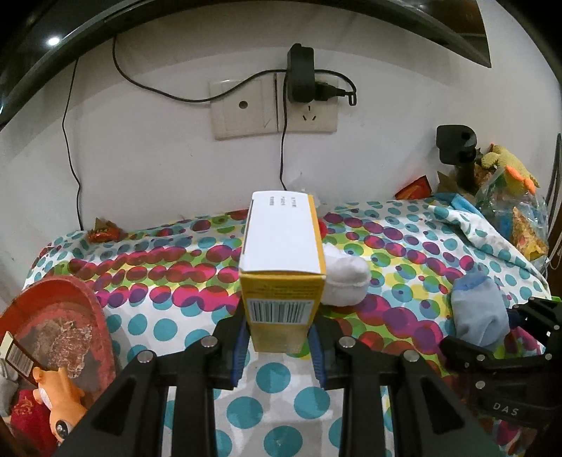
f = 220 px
Moving the yellow box seen at x=281, y=259 toward the dotted cloth seen at x=164, y=284: is that a move to the left or to the right in this view?
a: left
b: right
a
Is the yellow box seen at x=281, y=259 closer to the camera than the dotted cloth seen at x=164, y=284? Pick closer if so, farther if not.
a: closer
b: farther
a
If the fingers spread to 0.68 in, is the yellow box seen at x=281, y=259 too wide for them?
a: Yes
b: No
a
